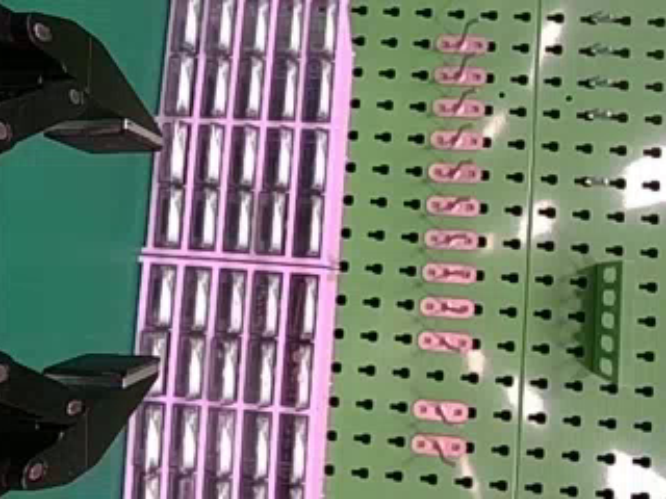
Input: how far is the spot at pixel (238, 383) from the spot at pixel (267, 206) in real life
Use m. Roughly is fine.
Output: 0.21 m
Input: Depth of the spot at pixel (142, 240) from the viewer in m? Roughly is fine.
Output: 0.55 m
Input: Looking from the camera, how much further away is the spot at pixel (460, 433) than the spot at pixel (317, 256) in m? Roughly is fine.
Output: 0.11 m
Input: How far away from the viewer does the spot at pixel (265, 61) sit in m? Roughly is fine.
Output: 0.54 m
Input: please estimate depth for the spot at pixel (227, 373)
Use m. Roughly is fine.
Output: 0.52 m
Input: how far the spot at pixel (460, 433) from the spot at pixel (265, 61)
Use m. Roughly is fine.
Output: 0.57 m
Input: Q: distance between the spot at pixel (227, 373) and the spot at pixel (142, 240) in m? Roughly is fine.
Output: 0.19 m
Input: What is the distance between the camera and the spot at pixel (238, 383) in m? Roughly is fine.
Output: 0.52 m
